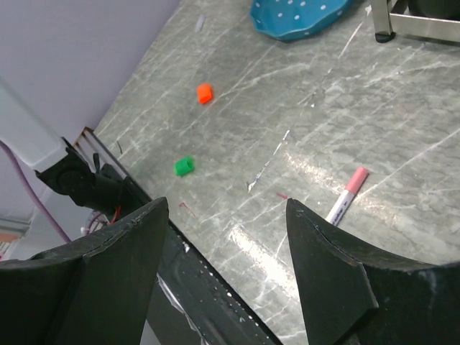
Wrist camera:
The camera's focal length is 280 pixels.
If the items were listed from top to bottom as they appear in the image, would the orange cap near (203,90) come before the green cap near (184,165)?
yes
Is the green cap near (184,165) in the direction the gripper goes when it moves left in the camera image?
yes
